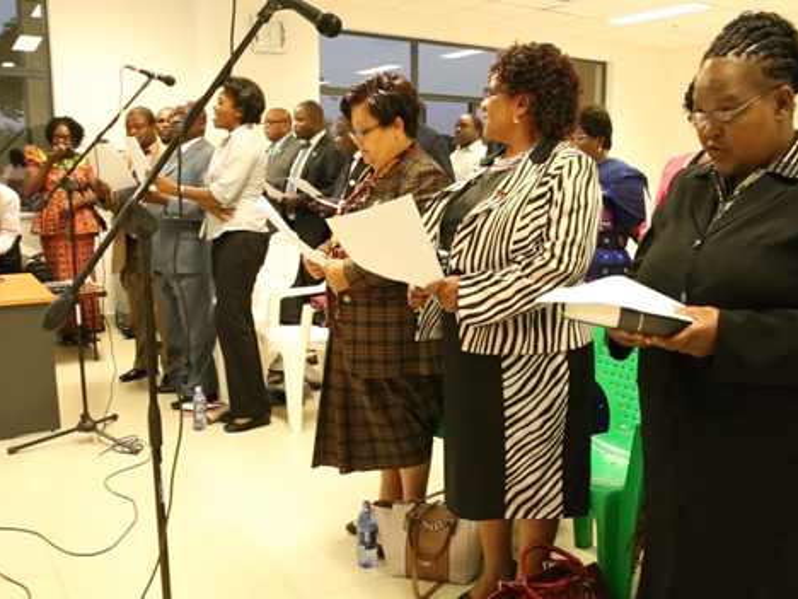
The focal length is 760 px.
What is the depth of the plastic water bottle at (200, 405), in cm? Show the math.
Edges: (199, 385), (200, 431)
Actual span ≈ 22.4 cm
Span in the image = √((200 − 199)² + (431 − 385)²) = 46 px
Depth = focal length × actual span ÷ span in the image = 760 × 22.4 ÷ 46 = 370.1 cm
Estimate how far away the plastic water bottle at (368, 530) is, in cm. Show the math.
Edges: (365, 500), (367, 568)
Actual span ≈ 21.4 cm
Span in the image = √((367 − 365)² + (568 − 500)²) = 68 px
Depth = focal length × actual span ÷ span in the image = 760 × 21.4 ÷ 68 = 239.2 cm
